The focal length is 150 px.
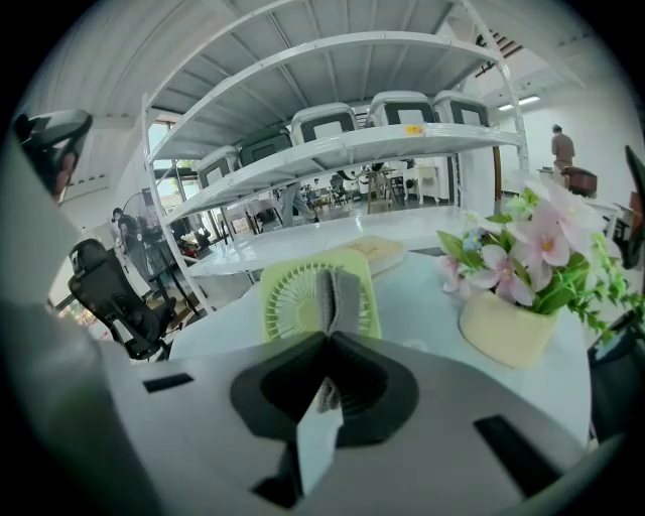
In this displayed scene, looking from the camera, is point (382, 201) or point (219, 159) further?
point (382, 201)

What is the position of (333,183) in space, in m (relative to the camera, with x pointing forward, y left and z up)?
(4.760, -0.175, 2.408)

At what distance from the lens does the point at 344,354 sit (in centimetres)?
8.2

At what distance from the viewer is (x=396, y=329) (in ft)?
0.66

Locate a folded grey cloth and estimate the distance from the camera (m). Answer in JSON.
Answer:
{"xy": [338, 297], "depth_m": 0.109}

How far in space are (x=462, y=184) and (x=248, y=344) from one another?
1489mm

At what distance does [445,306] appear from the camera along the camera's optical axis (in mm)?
206

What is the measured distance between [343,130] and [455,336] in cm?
80.0

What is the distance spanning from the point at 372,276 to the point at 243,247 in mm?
933

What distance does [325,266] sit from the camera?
6.80 inches

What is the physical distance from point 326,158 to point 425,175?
3069 millimetres

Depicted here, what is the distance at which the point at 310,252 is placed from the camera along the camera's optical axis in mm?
605

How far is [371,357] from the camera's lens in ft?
0.22

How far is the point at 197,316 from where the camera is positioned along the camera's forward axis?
1.32 m

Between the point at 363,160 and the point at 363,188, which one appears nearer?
the point at 363,160

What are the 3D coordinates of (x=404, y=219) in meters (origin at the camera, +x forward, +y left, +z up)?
(0.819, -0.449, 0.216)

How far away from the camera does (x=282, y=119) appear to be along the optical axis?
2.712ft

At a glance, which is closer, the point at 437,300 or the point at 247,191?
the point at 437,300
